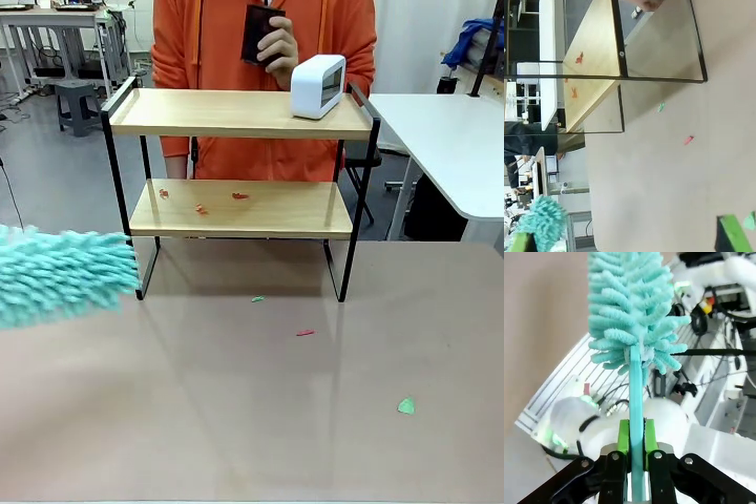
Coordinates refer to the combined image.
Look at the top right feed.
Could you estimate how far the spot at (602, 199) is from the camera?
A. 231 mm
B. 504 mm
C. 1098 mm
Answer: C. 1098 mm
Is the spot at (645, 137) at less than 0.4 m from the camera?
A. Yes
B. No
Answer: B. No
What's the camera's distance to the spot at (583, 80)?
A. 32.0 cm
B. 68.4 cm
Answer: B. 68.4 cm
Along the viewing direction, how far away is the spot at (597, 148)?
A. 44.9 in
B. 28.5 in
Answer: A. 44.9 in
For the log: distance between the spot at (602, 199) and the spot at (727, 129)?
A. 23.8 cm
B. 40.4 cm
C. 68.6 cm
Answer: C. 68.6 cm
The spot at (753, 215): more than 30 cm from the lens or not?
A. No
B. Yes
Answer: B. Yes
